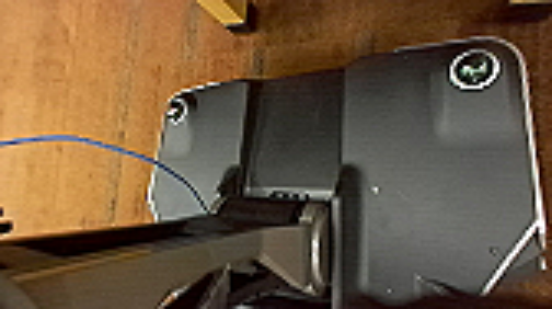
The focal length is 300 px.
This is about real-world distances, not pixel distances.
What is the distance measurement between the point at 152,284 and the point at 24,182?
1.779m

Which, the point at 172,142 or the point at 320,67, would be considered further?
the point at 320,67

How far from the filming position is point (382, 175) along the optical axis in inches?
16.38

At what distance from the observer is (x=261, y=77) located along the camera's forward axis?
881mm

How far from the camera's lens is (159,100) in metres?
1.082

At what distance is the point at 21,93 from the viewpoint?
5.244 ft

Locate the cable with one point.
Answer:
[103,146]

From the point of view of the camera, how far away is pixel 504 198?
0.353m

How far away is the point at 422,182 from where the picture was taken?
1.295ft

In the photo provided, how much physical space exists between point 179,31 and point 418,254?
3.438ft

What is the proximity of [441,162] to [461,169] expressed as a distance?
2.3 centimetres

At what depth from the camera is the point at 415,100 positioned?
419 mm

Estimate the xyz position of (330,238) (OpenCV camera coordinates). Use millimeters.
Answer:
(73, 111, 393)

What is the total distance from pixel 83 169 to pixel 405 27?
1.313 m

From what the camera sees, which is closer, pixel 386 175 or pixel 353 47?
pixel 386 175

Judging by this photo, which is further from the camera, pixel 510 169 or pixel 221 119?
pixel 221 119

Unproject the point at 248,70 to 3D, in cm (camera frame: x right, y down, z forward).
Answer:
(-8.3, -25.6, 90.7)

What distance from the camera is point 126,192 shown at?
111.7 centimetres
